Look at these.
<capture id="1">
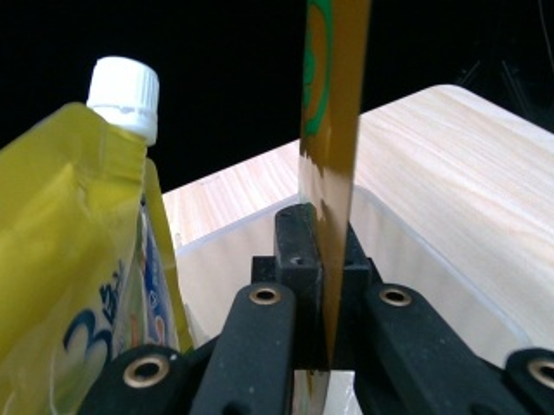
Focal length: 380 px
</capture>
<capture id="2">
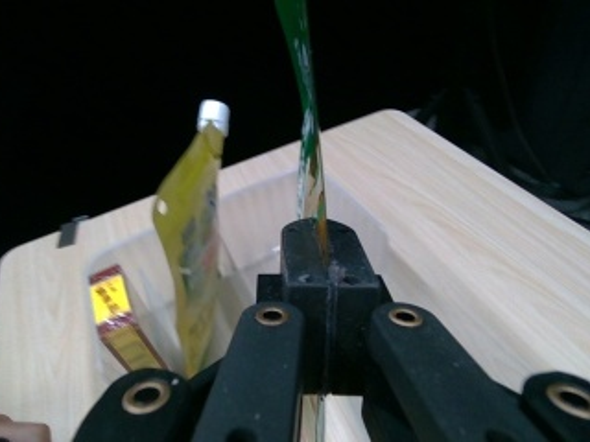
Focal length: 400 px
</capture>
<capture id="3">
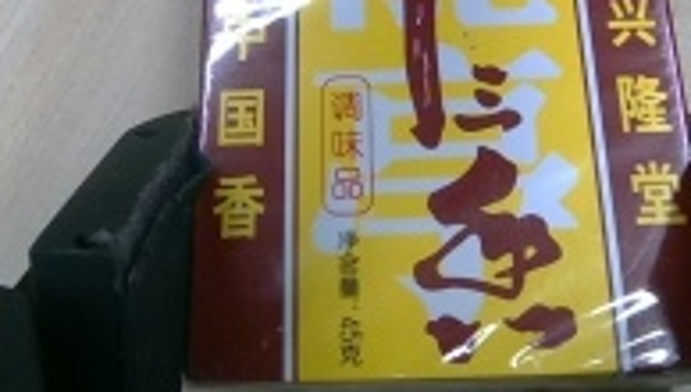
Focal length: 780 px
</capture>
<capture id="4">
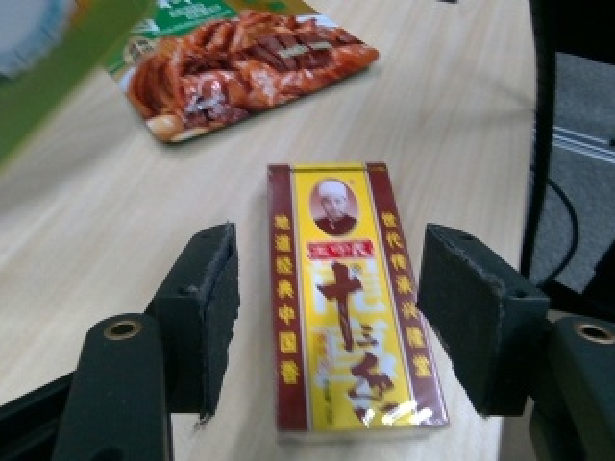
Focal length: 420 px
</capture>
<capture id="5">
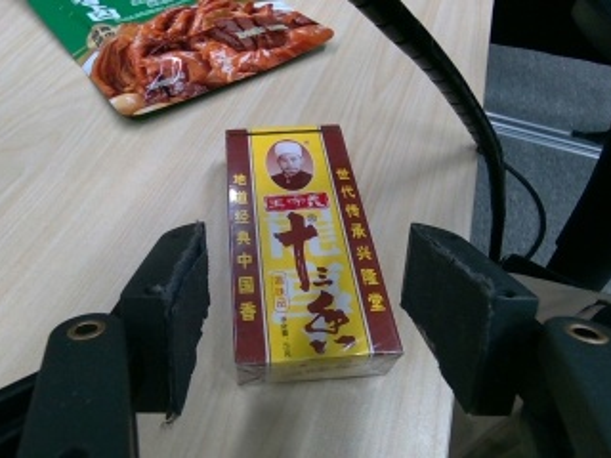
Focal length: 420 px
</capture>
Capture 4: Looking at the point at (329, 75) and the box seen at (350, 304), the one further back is the point at (329, 75).
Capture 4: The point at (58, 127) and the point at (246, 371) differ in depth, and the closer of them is the point at (246, 371).
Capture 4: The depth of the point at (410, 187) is 9.1 inches.
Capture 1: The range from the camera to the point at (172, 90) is 32.1 inches.
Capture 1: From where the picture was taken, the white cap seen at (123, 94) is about 4.2 inches away.
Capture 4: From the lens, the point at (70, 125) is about 9.5 inches away.
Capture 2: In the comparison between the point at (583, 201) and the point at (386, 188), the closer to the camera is the point at (386, 188).
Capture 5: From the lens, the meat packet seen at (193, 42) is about 10.6 inches away.
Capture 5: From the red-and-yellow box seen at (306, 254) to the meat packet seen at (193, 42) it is 7.3 inches.
